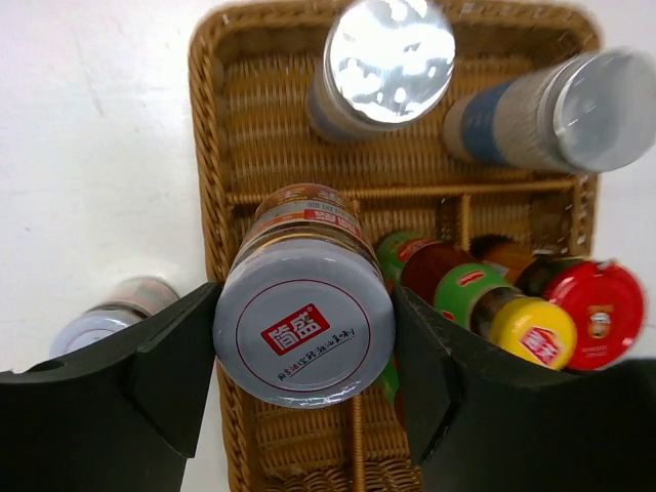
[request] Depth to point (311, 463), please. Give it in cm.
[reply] 37.3 cm
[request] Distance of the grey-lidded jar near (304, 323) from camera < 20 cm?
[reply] yep
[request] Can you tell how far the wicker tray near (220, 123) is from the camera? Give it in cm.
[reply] 28.3 cm
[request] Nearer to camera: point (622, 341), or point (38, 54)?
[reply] point (622, 341)
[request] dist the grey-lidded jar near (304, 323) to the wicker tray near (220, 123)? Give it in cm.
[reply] 20.3 cm
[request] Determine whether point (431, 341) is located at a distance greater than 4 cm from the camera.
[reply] yep
